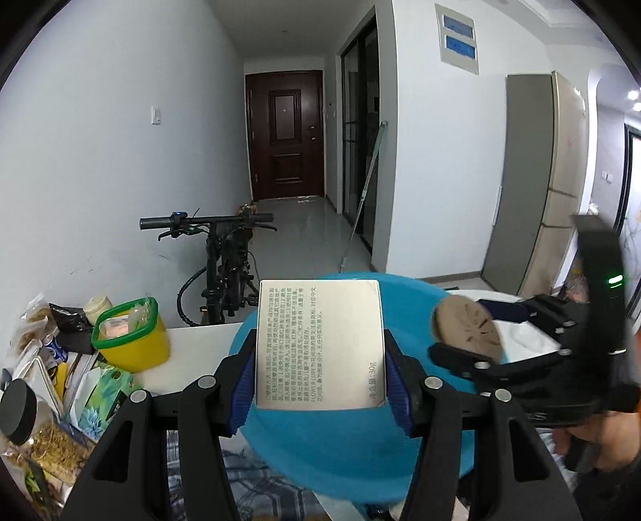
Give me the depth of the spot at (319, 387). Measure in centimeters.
The depth is 9.3 cm.
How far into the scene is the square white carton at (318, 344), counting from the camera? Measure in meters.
The depth is 0.100 m.
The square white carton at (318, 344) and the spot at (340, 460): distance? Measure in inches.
Best guess: 9.0 in.
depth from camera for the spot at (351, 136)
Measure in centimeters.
The camera is 251.8 cm from the spot at (351, 136).
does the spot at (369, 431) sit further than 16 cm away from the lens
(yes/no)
yes
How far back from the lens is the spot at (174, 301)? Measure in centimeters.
Approximately 107.5 cm.
